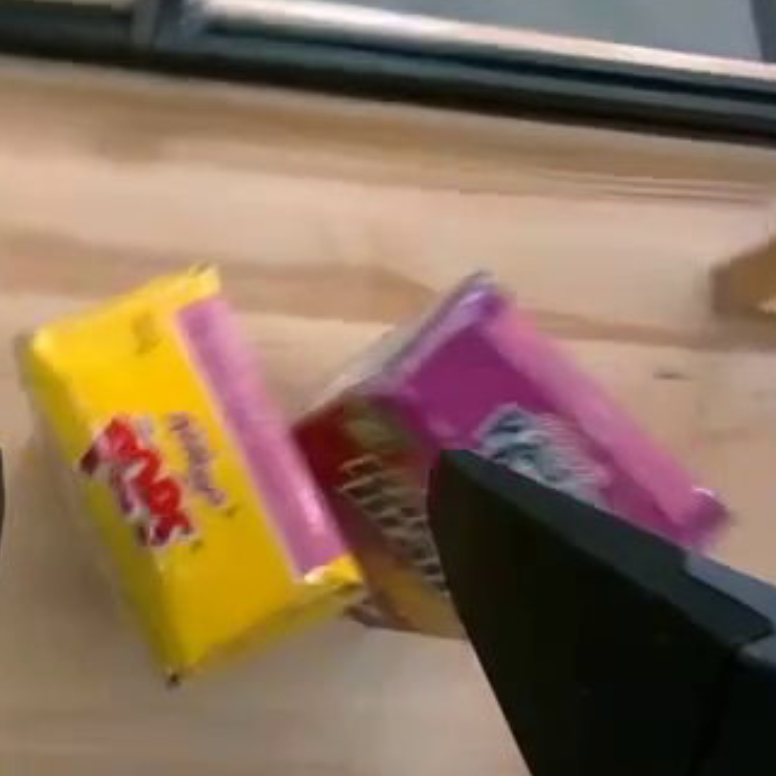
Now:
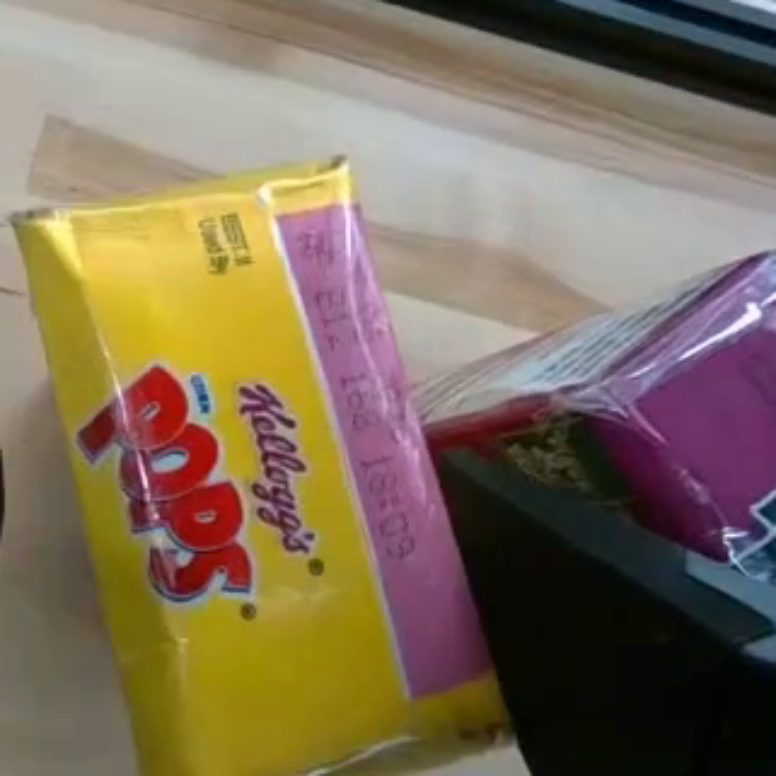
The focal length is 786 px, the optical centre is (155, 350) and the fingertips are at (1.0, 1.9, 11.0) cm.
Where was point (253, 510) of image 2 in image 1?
[189, 487]
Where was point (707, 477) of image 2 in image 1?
[452, 419]
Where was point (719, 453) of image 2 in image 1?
[457, 403]
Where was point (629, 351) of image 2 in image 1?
[401, 351]
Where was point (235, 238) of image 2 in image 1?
[151, 328]
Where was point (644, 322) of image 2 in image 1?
[414, 329]
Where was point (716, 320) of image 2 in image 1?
[446, 324]
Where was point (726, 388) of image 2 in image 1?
[458, 362]
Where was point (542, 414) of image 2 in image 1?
[354, 399]
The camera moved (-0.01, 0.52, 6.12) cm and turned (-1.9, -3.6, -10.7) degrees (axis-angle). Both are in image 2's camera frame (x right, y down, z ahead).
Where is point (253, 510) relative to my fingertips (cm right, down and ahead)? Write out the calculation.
In image 1: (189, 487)
Lens distortion: small
Corrected for the turn = (189, 487) rotated by (1.9, 3.6, 10.7) degrees = (214, 469)
Shift in y = 469 − 510 = -41 px
Pixels from centre = 469 − 350 = 119 px
Depth = (focal length × move down − pixels from centre × move ahead) / shift = (786 × 0.52 − 119 × 6.12) / (-41) = (408.72 − 728.28) / (-41) = -319.56 / (-41) = 7.8 cm
Right of the camera = (x − centre x) × depth / focal length = (253 − 155) × 7.8 / 786 = 1.0 cm
Down from the camera = (y − centre y) × depth / focal length = (510 − 350) × 7.8 / 786 = 1.6 cm
Offset = (right, down, depth) − fingertips = (1.0, 1.6, 7.8) − (1.0, 1.9, 11.0) = (0.0, -0.3, -3.2) cm
Between the fingers? maybe
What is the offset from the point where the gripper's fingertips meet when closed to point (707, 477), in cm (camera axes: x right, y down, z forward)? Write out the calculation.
In image 1: (452, 419)
Lens distortion: small
Corrected for the turn = (452, 419) rotated by (1.9, 3.6, 10.7) degrees = (492, 454)
Shift in x = 492 − 707 = -215 px
Pixels from centre = 492 − 155 = 337 px
Depth = (focal length × move right − pixels from centre × move ahead) / shift = (786 × (-0.01) − 337 × 6.12) / (-215) = (-7.86 − 2062.44) / (-215) = -2070.3 / (-215) = 9.6 cm
Right of the camera = (x − centre x) × depth / focal length = (707 − 155) × 9.6 / 786 = 6.7 cm
Down from the camera = (y − centre y) × depth / focal length = (477 − 350) × 9.6 / 786 = 1.6 cm
Offset = (right, down, depth) − fingertips = (6.7, 1.6, 9.6) − (1.0, 1.9, 11.0) = (5.7, -0.3, -1.4) cm
Between the fingers? no
